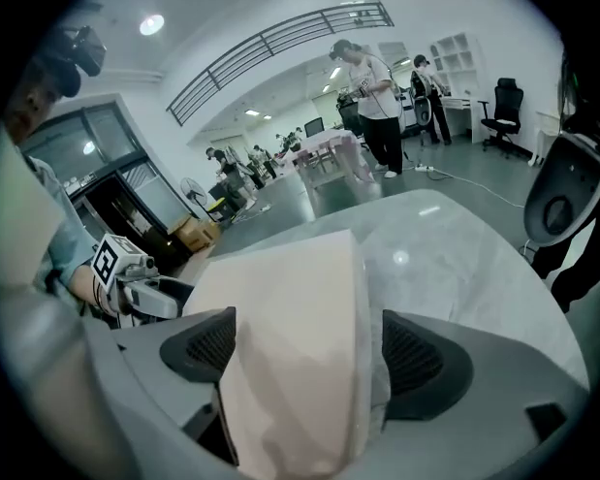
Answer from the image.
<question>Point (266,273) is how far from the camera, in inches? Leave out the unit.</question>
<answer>6.1</answer>
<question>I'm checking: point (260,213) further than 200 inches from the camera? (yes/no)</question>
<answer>no</answer>
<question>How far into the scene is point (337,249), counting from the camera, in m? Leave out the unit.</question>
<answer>0.131</answer>
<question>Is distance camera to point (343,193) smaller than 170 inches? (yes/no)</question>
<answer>yes</answer>
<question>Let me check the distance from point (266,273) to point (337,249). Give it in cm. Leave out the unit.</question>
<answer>8.0</answer>
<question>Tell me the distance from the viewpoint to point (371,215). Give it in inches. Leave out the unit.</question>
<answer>8.6</answer>
